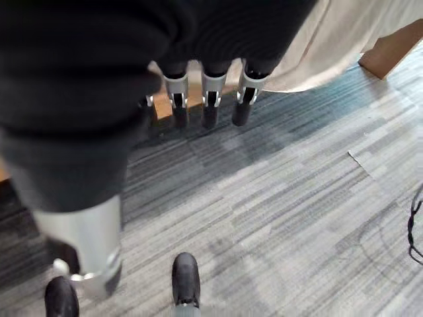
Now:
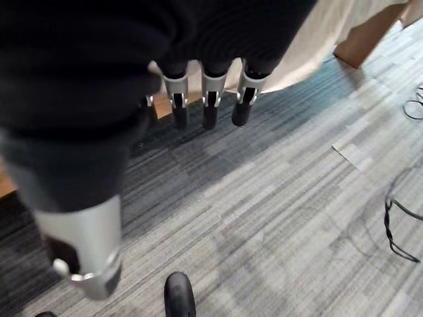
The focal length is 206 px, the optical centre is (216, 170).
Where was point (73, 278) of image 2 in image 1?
[72, 278]
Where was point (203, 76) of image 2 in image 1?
on the gripper
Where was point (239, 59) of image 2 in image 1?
on the gripper
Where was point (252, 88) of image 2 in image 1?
on the gripper
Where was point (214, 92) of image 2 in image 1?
on the gripper
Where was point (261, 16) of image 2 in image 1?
on the gripper
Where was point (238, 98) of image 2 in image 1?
on the gripper
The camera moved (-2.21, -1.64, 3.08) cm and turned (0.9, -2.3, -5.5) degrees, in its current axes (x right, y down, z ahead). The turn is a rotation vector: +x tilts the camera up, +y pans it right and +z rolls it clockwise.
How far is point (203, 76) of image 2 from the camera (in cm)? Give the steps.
In image 1: it moves with the camera, so can't triangulate
Estimated depth: about 14.5 cm
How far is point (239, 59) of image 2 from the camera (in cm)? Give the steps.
In image 1: it moves with the camera, so can't triangulate
Estimated depth: about 7.6 cm
